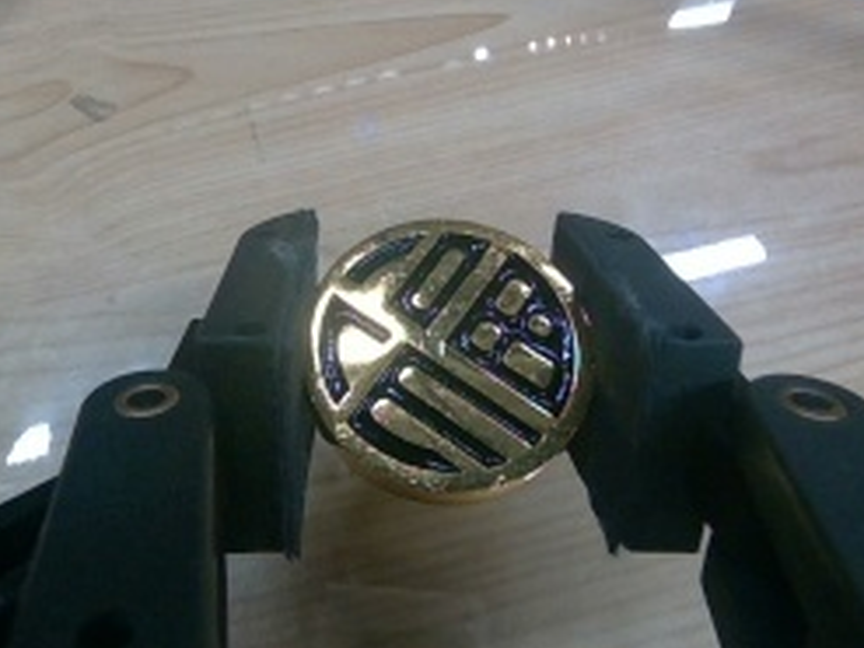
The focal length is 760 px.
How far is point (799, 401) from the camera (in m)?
0.070
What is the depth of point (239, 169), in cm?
15.1
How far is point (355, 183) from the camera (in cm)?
14.9
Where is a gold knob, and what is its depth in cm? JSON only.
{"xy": [449, 383], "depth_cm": 8.0}
